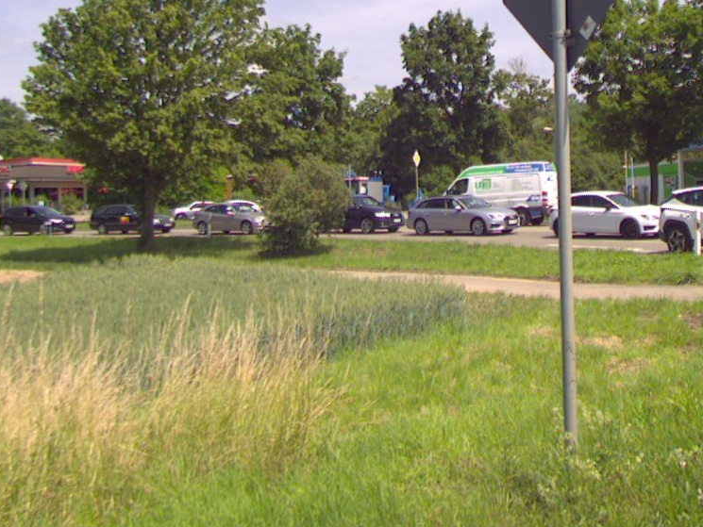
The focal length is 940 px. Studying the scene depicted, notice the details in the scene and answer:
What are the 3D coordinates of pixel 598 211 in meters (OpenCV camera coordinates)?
(7.75, -1.57, 28.87)

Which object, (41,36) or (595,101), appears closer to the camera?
(41,36)

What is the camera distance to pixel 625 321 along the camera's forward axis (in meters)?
12.4

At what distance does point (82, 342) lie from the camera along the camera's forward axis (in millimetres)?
11635

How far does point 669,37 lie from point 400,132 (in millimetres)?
15239

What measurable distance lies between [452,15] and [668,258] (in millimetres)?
34632

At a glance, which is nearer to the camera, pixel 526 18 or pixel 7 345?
pixel 526 18

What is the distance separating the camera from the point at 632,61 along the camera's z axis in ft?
152

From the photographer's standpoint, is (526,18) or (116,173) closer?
(526,18)

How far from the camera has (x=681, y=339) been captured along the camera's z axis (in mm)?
11402

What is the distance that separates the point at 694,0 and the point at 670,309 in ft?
130

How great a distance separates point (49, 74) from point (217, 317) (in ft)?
64.9

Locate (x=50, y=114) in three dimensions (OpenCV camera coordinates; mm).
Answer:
(-9340, -4473, 29418)

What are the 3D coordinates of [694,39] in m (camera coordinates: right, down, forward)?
(16.48, -10.34, 43.48)

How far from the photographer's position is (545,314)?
14.1 m

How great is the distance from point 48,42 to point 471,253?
1615cm

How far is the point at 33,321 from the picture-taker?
15.1 meters

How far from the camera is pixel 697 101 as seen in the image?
49327mm

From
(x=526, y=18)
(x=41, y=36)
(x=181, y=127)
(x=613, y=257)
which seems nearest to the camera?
(x=526, y=18)

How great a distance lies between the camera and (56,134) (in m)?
30.5

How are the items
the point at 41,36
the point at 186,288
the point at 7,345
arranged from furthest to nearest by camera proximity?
1. the point at 41,36
2. the point at 186,288
3. the point at 7,345

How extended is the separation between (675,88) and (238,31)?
899 inches

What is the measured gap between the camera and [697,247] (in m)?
19.7
